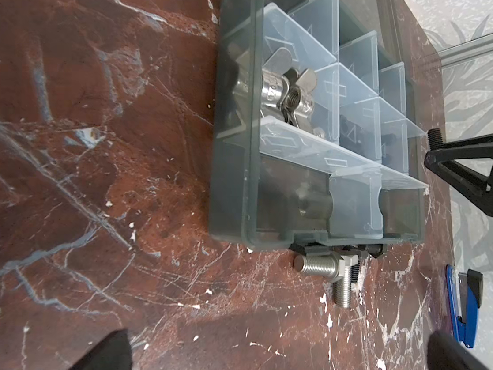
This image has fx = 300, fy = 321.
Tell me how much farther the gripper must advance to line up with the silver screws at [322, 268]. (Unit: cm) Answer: The silver screws at [322, 268]: 14.1 centimetres.
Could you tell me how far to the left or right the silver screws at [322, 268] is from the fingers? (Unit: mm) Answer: It comes to 39 millimetres right.
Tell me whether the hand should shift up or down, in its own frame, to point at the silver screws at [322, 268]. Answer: Move the gripper down.
